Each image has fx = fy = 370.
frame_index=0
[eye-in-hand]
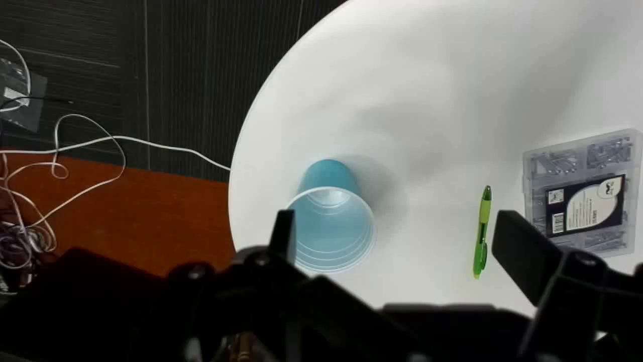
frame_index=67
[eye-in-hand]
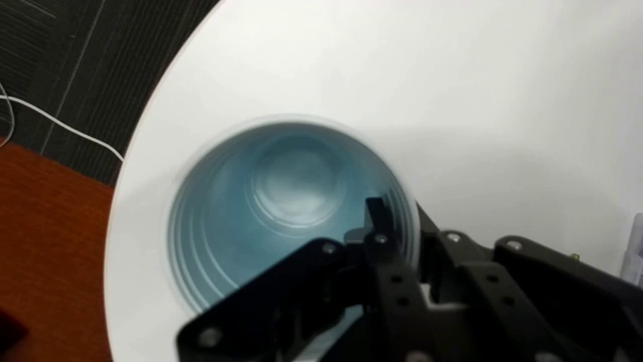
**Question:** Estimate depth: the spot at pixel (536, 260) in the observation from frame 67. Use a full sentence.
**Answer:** Seen from the camera, the spot at pixel (536, 260) in the observation from frame 67 lies at a depth of 11.2 cm.

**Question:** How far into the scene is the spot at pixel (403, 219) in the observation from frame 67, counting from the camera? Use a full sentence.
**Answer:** The camera is separated from the spot at pixel (403, 219) in the observation from frame 67 by 14.7 cm.

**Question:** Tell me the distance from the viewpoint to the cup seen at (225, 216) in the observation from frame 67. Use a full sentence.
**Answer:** The cup seen at (225, 216) in the observation from frame 67 sits 19.5 cm from the camera.

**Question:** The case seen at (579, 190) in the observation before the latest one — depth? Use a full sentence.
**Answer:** Seen from the camera, the case seen at (579, 190) in the observation before the latest one lies at a depth of 44.7 cm.

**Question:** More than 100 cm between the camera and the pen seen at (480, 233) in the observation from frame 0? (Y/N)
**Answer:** N.

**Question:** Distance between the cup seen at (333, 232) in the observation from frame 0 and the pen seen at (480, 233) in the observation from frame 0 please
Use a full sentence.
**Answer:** A straight line from the cup seen at (333, 232) in the observation from frame 0 to the pen seen at (480, 233) in the observation from frame 0 would be 19.7 cm long.

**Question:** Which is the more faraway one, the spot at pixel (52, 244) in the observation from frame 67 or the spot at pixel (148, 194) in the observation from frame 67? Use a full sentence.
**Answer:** Of the spot at pixel (52, 244) in the observation from frame 67 and the spot at pixel (148, 194) in the observation from frame 67, the one sitting further away is the spot at pixel (52, 244) in the observation from frame 67.

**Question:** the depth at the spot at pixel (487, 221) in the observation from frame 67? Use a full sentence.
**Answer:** The range from the camera to the spot at pixel (487, 221) in the observation from frame 67 is 26.8 cm.

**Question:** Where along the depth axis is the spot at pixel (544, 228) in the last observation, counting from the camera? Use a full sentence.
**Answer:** The z-distance from the camera to the spot at pixel (544, 228) in the last observation is 27.2 cm.

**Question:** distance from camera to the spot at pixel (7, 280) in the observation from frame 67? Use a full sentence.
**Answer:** The camera sees the spot at pixel (7, 280) in the observation from frame 67 at a depth of 100.9 cm.

